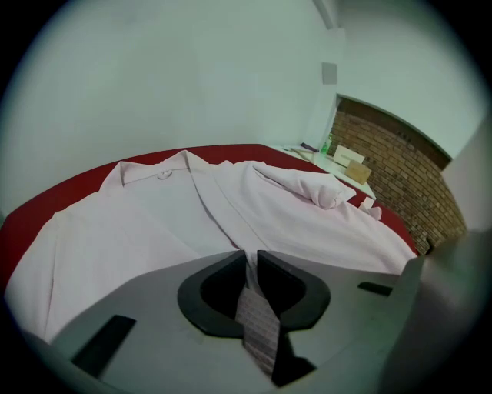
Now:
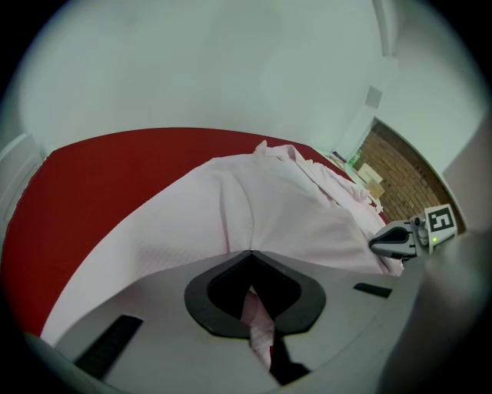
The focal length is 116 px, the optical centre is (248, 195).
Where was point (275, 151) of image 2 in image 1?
[157, 169]
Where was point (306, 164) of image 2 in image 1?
[211, 172]
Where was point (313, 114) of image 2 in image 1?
[248, 103]
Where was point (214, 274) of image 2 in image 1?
on the gripper
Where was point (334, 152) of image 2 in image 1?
[302, 144]
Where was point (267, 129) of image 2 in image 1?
[181, 140]
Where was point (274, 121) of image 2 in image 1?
[186, 127]
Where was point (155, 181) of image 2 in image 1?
out of view
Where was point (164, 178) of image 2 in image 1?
out of view
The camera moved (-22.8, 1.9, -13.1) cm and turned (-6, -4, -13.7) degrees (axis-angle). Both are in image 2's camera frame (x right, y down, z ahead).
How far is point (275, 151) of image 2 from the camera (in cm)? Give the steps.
Same point in image 1: (157, 169)
Lens distortion: too large to triangulate
Depth ~ 33.0 cm
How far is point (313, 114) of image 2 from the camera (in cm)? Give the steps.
Same point in image 1: (248, 103)
Lens distortion: too large to triangulate
Depth ~ 51.4 cm
